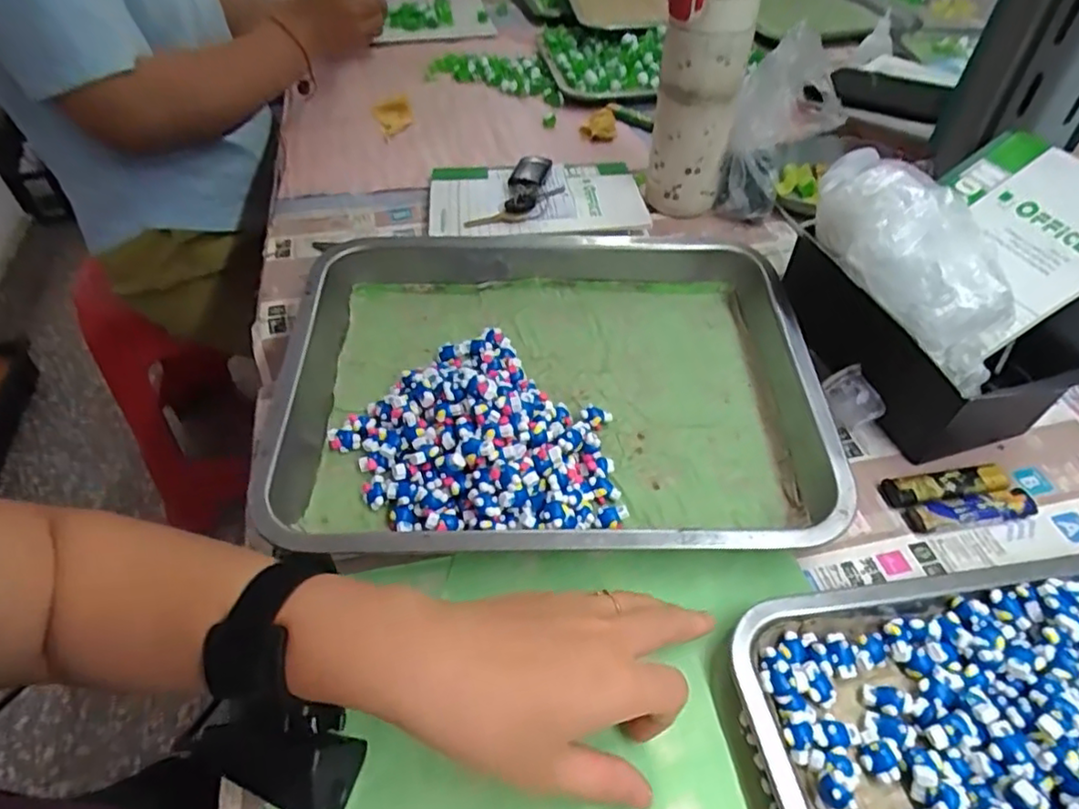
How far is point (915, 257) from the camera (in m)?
0.38
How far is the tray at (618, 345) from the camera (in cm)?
44.6
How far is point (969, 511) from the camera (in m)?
0.39
